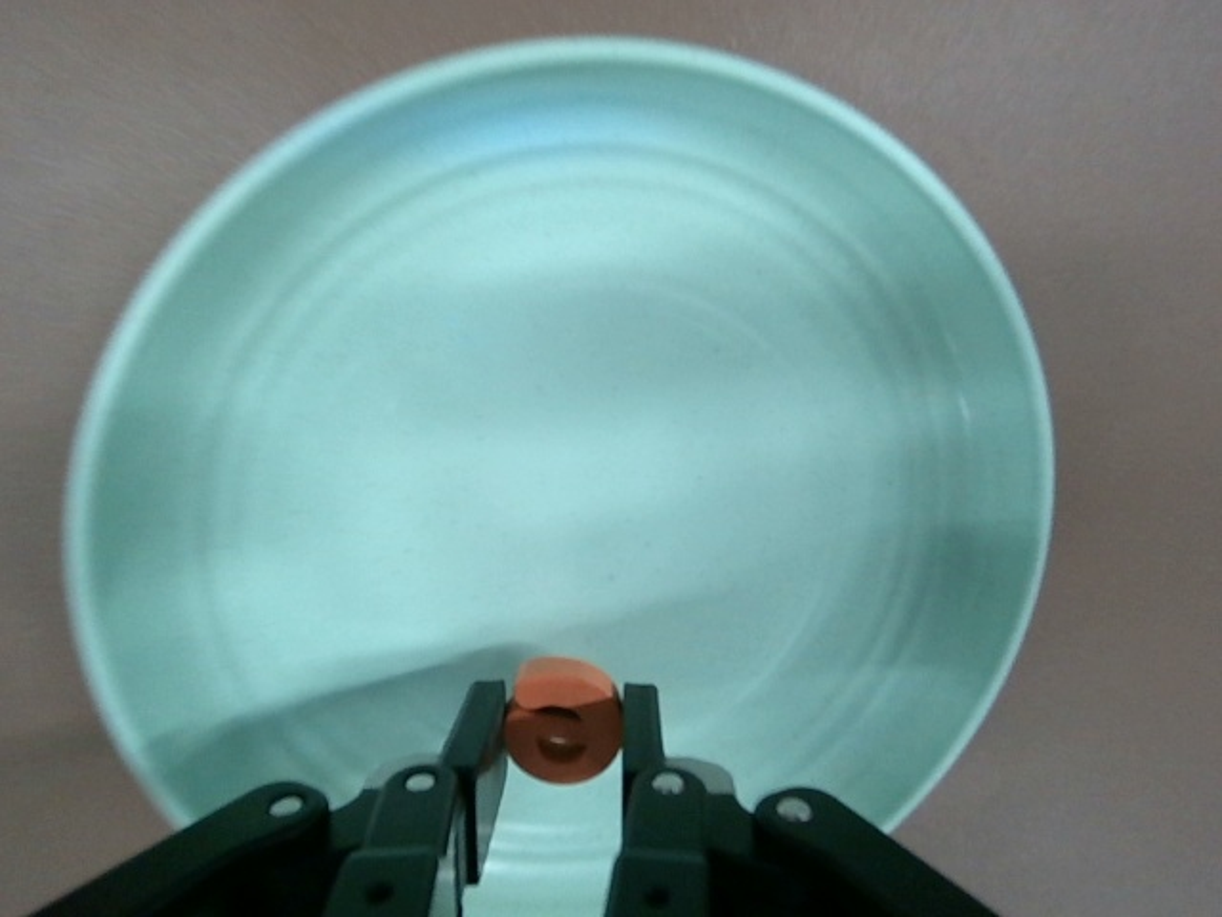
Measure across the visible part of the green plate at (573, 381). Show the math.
True size ≈ 19.1 cm
Edges: (79, 430), (1053, 437)
Size in pixels = √((1053 − 79)² + (437 − 430)²) = 974 px
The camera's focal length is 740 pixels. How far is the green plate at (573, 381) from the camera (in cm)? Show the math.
Distance = focal length × true size / size in pixels = 740 × 19.1 / 974 = 14.5 cm
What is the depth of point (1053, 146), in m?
0.17
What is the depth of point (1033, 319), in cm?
18.5
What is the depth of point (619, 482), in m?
0.17
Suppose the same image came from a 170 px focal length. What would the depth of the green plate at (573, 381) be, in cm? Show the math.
Distance = focal length × true size / size in pixels = 170 × 19.1 / 974 = 3.3 cm
